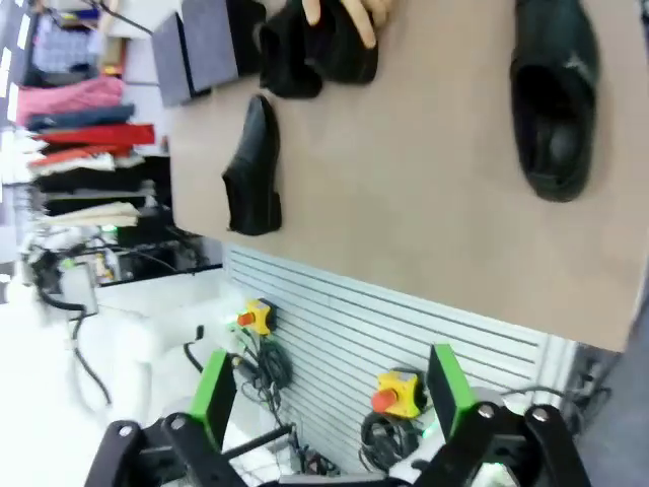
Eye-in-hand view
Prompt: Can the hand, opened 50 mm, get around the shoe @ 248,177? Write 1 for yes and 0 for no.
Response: 0

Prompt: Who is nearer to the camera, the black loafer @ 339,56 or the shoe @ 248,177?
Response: The black loafer.

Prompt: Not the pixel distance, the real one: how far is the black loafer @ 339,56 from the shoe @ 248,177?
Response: 0.285 m.

